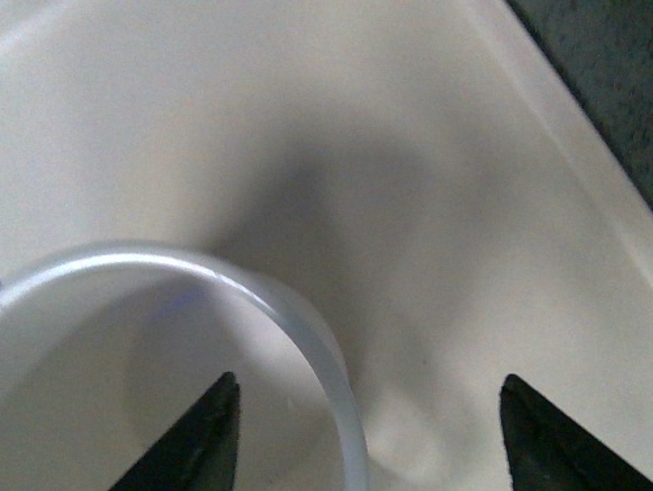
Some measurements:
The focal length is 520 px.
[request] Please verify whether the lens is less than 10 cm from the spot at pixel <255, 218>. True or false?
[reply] false
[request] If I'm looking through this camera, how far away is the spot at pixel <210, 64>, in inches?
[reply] around 8.9 in
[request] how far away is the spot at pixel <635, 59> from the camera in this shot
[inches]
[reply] around 8.6 in
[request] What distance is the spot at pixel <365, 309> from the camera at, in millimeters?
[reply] around 204 mm
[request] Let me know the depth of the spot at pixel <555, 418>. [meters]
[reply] around 0.084 m
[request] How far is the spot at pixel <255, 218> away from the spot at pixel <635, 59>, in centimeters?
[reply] around 16.9 cm
